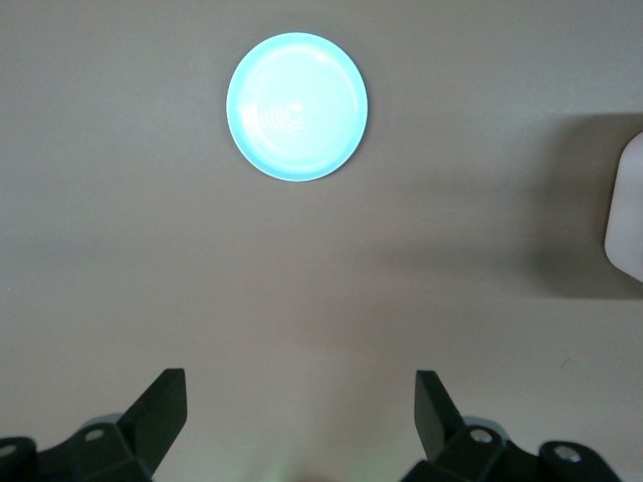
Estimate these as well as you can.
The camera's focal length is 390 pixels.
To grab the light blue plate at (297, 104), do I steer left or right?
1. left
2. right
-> 1
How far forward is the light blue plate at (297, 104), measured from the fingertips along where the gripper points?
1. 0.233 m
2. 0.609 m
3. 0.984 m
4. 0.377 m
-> 4
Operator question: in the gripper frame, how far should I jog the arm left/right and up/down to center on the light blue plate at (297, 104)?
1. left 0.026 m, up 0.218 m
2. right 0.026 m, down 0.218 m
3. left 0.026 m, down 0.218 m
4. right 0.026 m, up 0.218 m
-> 1
